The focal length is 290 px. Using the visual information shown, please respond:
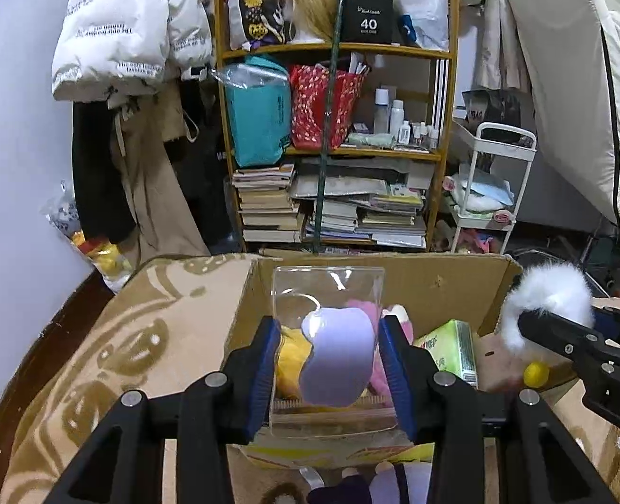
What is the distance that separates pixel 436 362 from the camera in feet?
0.641

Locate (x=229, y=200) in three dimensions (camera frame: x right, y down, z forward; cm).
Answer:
(-27.9, -17.6, 97.8)

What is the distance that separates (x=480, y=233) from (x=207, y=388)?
1.268m

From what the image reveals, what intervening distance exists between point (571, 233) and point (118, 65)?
1.882 m

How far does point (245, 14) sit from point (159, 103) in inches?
14.70

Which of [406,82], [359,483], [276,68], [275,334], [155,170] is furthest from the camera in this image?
[406,82]

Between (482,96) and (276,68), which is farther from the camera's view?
(276,68)

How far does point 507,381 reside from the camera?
0.545ft

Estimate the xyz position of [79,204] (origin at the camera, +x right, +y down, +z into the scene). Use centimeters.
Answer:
(-71.4, -14.3, 68.6)

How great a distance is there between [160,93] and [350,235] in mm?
801

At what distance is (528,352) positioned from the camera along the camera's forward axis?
0.424 feet

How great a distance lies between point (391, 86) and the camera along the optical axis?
0.918 m

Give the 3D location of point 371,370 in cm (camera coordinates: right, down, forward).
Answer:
(2.4, 4.7, 10.8)

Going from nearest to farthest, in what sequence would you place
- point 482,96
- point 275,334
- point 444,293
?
point 275,334
point 444,293
point 482,96

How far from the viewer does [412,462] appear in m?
0.163

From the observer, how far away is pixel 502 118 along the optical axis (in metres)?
0.572

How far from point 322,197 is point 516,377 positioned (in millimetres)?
708

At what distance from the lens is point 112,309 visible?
363 millimetres

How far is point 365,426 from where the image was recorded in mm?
112

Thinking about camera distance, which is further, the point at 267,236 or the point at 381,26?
the point at 267,236

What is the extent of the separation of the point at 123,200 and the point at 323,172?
633mm

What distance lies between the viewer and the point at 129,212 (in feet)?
2.678

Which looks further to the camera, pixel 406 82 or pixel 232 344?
pixel 406 82
